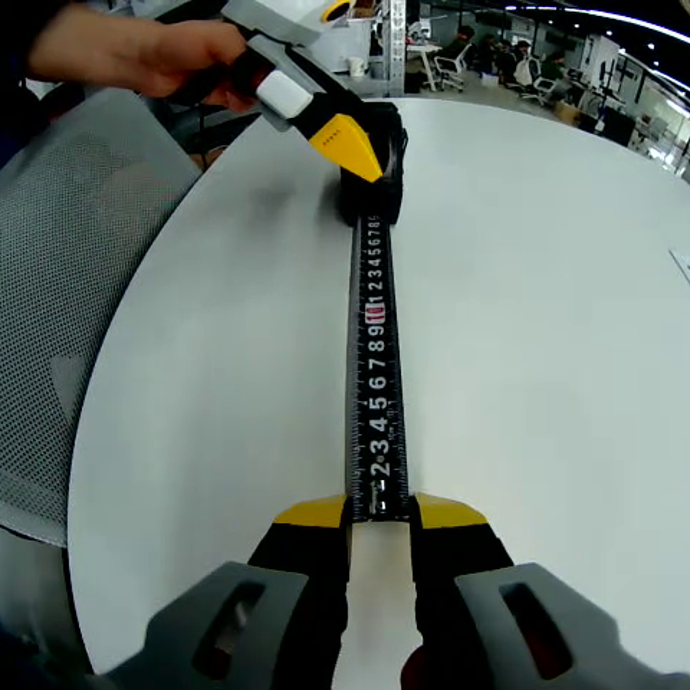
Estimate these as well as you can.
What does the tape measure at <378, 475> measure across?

That'd be about 2.4 centimetres.

